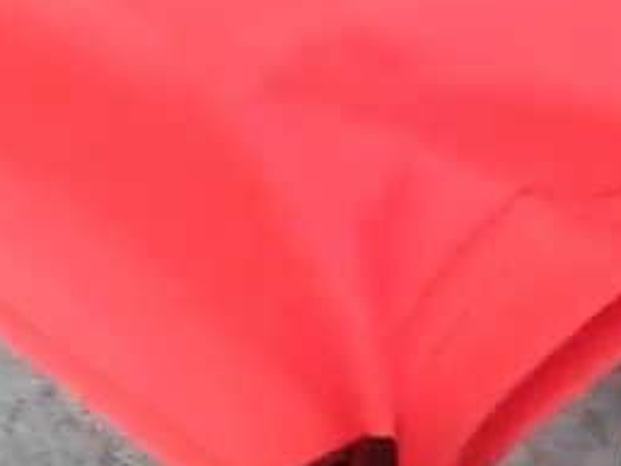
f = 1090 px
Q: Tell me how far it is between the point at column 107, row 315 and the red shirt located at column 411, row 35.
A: 5.9 centimeters
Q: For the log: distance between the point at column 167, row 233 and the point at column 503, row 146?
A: 4.9 centimeters
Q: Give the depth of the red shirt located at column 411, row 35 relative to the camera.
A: 14.0 centimeters
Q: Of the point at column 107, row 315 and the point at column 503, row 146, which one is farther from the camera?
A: the point at column 107, row 315
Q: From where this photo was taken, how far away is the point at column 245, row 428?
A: 16.0 centimeters
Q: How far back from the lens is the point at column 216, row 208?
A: 15.5 centimeters
